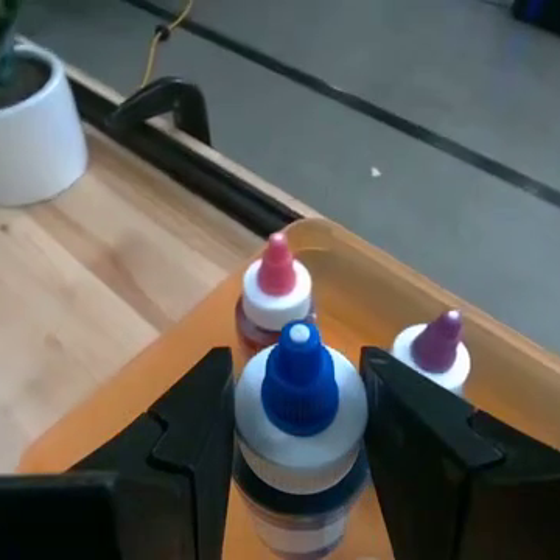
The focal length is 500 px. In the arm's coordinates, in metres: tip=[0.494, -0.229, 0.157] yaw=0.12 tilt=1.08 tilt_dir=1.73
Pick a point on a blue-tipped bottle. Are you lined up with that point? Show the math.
Blue-tipped bottle: pixel (301, 406)
Going straight down, the gripper lands at: (299, 548)
Error right in the image ≈ -0.001 m
Error up in the image ≈ -0.016 m (as if seen from straight overhead; perspective puts the point's pixel above the landing spot)
Image right, in the arm's axes = (cos(yaw), sin(yaw)) = (cos(0.12), sin(0.12)) = (0.993, 0.120)
Image up, in the arm's axes = (-sin(yaw), cos(yaw)) = (-0.120, 0.993)
Move = error right × image right + error up × image up = -0.001 × (0.993, 0.120) + (-0.016) × (-0.120, 0.993) = (0.001, -0.016) m
Goal = tip + move = (0.494, -0.229) + (0.001, -0.016) = (0.495, -0.245) m
Distance to move = √(0.001² + (-0.016)²) = 0.016 m
Lined up (within 0.02 m)? 0.016 < 0.02, so yes
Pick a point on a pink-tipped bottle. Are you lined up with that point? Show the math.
Pink-tipped bottle: pixel (277, 285)
Going straight down, the gripper lands at: (299, 548)
Error right in the image ≈ -0.004 m
Error up in the image ≈ 0.066 m
Image right, in the arm's axes = (cos(yaw), sin(yaw)) = (cos(0.12), sin(0.12)) = (0.993, 0.120)
Image up, in the arm's axes = (-sin(yaw), cos(yaw)) = (-0.120, 0.993)
Move = error right × image right + error up × image up = -0.004 × (0.993, 0.120) + 0.066 × (-0.120, 0.993) = (-0.012, 0.065) m
Goal = tip + move = (0.494, -0.229) + (-0.012, 0.065) = (0.482, -0.164) m
Distance to move = √((-0.012)² + 0.065²) = 0.066 m
Lined up (within 0.02 m)? 0.066 ≥ 0.02, so no
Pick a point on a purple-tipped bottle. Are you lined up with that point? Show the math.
Purple-tipped bottle: pixel (428, 349)
Going straight down, the gripper lands at: (299, 548)
Error right in the image ≈ 0.047 m
Error up in the image ≈ 0.037 m
Image right, in the arm's axes = (cos(yaw), sin(yaw)) = (cos(0.12), sin(0.12)) = (0.993, 0.120)
Image up, in the arm's axes = (-sin(yaw), cos(yaw)) = (-0.120, 0.993)
Move = error right × image right + error up × image up = 0.047 × (0.993, 0.120) + 0.037 × (-0.120, 0.993) = (0.042, 0.042) m
Goal = tip + move = (0.494, -0.229) + (0.042, 0.042) = (0.536, -0.187) m
Distance to move = √(0.042² + 0.042²) = 0.059 m
Lined up (within 0.02 m)? 0.059 ≥ 0.02, so no
